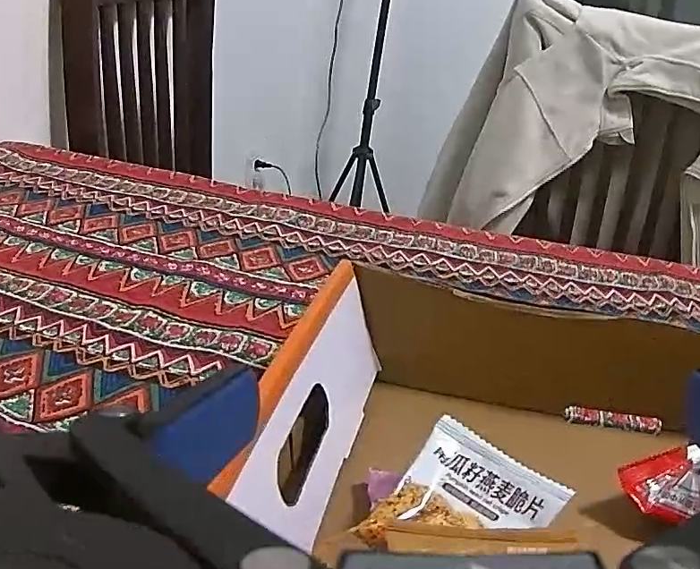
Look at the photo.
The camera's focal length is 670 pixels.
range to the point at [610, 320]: 0.335 m
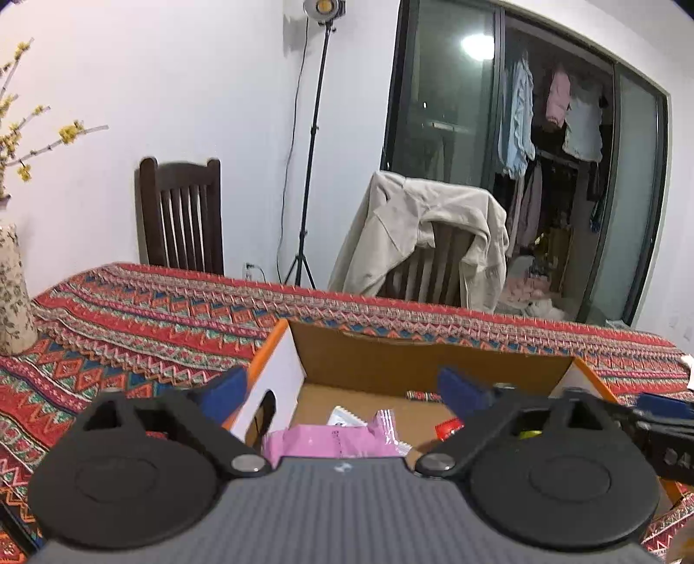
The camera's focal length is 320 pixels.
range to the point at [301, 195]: 1.659 m
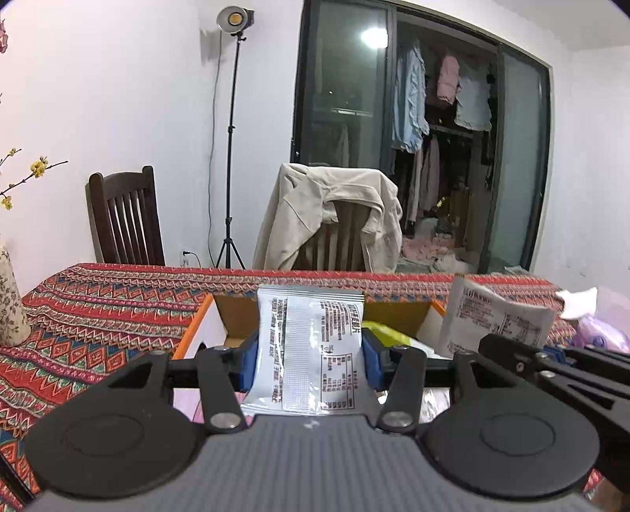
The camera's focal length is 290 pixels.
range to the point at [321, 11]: 1.532 m
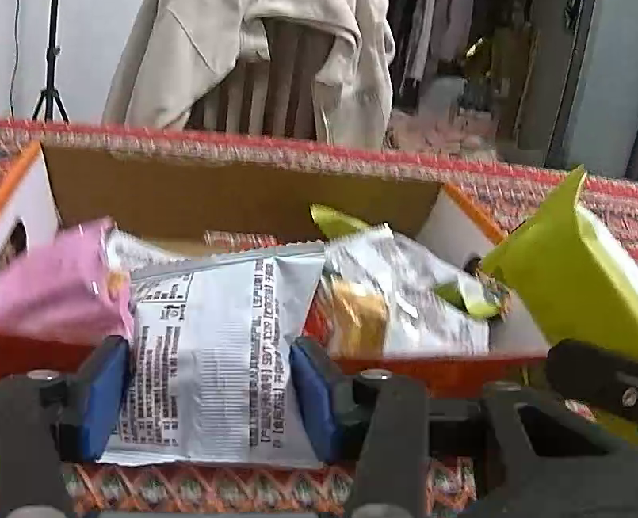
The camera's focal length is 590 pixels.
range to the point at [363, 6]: 1.164 m
